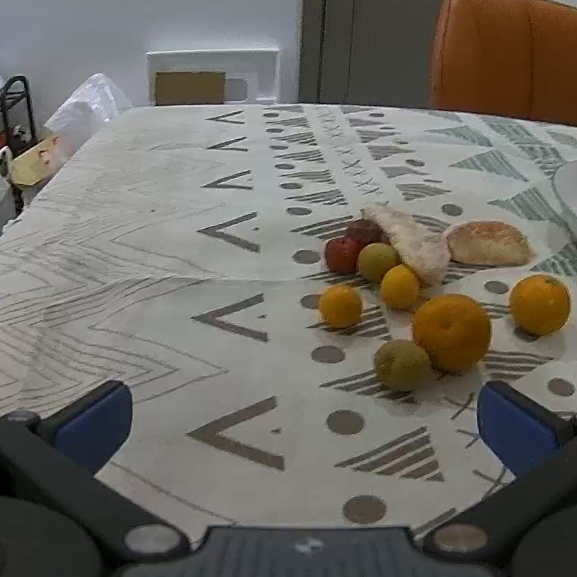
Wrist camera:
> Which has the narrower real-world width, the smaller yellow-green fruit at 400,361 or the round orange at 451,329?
smaller yellow-green fruit
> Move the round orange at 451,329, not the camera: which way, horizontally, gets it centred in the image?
left
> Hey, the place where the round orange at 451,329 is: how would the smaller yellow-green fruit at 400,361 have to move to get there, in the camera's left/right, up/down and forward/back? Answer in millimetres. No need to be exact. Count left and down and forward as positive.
[-28, -15, +8]
